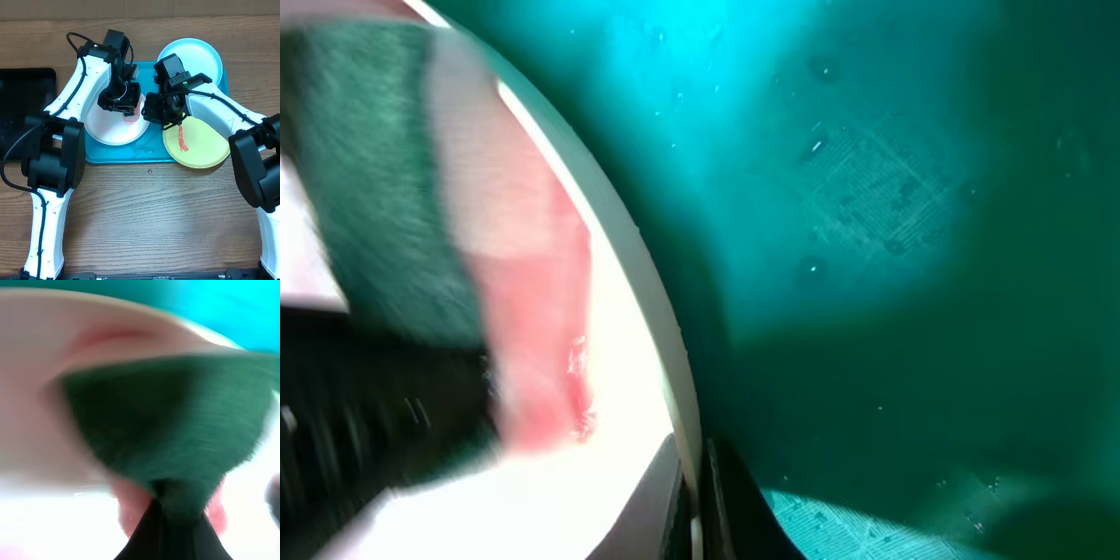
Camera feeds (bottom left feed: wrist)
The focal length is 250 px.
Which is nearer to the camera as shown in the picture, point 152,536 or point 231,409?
point 152,536

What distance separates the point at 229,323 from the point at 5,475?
0.095m

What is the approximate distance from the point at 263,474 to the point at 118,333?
3.29 inches

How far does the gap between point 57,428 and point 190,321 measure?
58mm

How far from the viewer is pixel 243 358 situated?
82 millimetres

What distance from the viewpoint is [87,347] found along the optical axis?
8.1 cm

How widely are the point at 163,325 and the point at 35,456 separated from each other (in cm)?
6.2

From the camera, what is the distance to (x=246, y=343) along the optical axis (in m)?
0.087

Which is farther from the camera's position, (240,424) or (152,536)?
(240,424)

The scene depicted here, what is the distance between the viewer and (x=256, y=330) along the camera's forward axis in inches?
3.38

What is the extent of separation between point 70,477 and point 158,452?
0.116ft

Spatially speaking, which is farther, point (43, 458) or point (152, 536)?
point (43, 458)

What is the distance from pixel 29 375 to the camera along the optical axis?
0.085 m

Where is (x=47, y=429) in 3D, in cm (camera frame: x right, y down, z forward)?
(-3.1, 0.3, 9.1)

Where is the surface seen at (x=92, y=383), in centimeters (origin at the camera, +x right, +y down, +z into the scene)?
(-1.5, -1.2, 8.4)

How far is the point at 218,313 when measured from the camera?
8.2cm

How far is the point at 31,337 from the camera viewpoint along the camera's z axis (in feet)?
0.263

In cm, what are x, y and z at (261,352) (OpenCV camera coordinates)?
(4.4, -2.4, 8.6)

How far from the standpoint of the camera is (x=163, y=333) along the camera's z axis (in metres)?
0.080

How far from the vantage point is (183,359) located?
81mm
